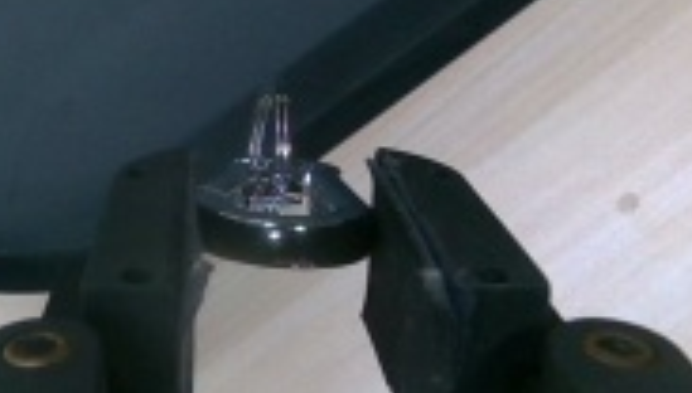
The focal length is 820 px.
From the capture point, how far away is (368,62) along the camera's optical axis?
0.758 feet

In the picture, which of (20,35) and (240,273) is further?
(240,273)

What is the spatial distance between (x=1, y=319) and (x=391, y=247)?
159 mm

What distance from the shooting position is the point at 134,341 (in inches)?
2.91

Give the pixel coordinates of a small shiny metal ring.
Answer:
(281, 221)

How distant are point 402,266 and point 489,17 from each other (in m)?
0.154

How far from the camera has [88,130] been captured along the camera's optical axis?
21.4 cm

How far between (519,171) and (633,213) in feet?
0.129

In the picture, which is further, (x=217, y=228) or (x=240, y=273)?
(x=240, y=273)

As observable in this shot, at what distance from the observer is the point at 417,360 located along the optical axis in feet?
0.293

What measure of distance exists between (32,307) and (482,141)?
0.449 ft

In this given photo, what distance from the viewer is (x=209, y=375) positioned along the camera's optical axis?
0.238 m

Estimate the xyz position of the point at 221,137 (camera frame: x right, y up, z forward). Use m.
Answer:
(-0.035, 0.016, 0.224)

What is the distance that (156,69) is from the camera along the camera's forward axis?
0.707ft

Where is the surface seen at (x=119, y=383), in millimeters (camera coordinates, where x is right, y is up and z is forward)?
(-21, -17, 74)

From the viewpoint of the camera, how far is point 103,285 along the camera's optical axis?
2.90 inches

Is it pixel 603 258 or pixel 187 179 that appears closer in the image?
pixel 187 179

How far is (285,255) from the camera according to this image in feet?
0.327
